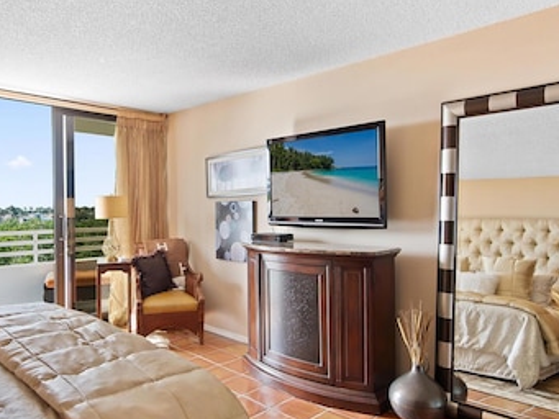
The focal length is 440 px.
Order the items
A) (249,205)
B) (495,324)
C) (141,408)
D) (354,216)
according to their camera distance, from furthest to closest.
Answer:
1. (249,205)
2. (354,216)
3. (495,324)
4. (141,408)

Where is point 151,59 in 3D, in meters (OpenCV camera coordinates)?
(-0.94, -1.08, 3.11)

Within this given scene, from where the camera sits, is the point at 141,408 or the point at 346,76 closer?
the point at 141,408

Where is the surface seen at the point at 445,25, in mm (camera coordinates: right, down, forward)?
(947, -1089, 2810)

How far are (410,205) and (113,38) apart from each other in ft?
7.31

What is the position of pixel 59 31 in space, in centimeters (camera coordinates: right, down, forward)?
(-135, -108, 255)

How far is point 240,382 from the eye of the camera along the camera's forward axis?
3.27 m

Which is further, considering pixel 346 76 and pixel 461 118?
pixel 346 76

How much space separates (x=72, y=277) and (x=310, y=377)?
253 centimetres

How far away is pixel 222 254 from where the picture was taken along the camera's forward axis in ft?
14.2

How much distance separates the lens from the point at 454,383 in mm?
2847

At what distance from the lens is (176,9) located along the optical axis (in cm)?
237

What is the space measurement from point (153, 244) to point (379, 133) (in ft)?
8.10

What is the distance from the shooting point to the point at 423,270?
122 inches

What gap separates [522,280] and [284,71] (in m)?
2.17

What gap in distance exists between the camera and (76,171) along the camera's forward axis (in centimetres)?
417

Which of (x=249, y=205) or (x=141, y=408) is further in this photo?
(x=249, y=205)

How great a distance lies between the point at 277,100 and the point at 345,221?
129 cm

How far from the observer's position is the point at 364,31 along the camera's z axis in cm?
285

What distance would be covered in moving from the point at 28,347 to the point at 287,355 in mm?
2005

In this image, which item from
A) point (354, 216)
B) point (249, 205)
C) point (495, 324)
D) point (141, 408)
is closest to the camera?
point (141, 408)

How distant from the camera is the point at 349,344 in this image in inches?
116

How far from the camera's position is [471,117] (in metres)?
2.87
